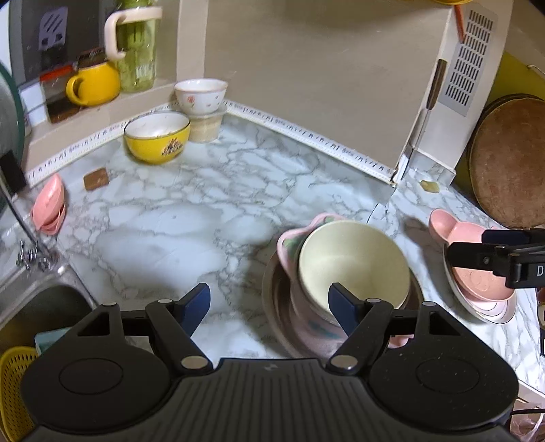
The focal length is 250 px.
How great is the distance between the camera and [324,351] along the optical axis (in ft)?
0.807

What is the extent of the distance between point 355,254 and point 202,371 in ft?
0.794

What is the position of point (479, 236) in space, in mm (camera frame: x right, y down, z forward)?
(395, 20, 363)

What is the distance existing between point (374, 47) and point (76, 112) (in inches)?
21.00

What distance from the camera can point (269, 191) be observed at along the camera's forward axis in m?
0.432

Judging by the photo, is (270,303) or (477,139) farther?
(477,139)

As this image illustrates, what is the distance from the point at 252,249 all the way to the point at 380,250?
16.6 centimetres

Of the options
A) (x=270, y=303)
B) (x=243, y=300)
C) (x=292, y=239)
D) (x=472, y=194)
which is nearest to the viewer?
(x=270, y=303)

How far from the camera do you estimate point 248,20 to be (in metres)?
0.383

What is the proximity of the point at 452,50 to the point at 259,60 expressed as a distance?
44.8cm

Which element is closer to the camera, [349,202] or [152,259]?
[152,259]

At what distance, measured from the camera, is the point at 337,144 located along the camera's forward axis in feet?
1.476

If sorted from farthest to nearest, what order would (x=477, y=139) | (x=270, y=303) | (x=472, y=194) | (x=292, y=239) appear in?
1. (x=472, y=194)
2. (x=477, y=139)
3. (x=292, y=239)
4. (x=270, y=303)

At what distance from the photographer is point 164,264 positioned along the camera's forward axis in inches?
12.07

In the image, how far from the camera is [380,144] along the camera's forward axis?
399 millimetres

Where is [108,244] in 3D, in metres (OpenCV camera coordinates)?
(-0.230, 0.026, 0.311)

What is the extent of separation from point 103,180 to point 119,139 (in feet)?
0.332

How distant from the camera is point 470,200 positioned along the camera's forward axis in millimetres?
547

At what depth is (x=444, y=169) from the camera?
534 mm

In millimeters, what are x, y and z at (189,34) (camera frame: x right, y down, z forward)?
(-176, -420, 421)

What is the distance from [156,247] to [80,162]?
25.7 centimetres

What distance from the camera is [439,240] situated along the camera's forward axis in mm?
345

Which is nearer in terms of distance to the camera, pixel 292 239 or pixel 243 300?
pixel 292 239
